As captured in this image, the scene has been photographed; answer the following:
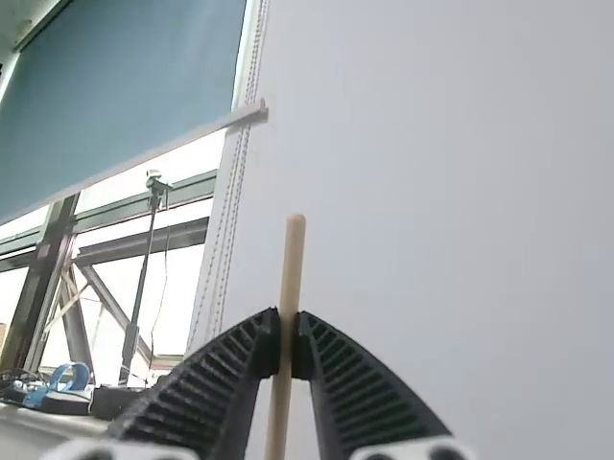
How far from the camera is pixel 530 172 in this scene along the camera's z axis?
16.98 inches

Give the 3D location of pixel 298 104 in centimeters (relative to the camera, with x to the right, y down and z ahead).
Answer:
(-0.5, -18.2, 65.4)

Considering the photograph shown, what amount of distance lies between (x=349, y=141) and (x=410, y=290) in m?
0.220

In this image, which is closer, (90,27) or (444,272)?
(444,272)

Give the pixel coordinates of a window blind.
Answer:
[115, 77]

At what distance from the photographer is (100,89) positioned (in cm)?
125.8

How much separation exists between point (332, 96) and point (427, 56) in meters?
0.138

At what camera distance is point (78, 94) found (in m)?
1.329

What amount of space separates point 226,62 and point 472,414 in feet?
2.712

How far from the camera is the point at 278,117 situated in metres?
0.672

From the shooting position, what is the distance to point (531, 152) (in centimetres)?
43.6

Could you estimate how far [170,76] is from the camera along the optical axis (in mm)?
1066

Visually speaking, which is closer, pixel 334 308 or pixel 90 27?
pixel 334 308

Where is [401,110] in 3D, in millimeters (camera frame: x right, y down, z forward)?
(124, -144, 543)

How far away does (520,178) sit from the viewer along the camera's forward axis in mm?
434

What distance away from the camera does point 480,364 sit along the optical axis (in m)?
0.401

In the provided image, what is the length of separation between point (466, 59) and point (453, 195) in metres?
0.172

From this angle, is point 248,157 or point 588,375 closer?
point 588,375

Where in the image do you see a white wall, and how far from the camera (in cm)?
(460,145), 48.2 cm
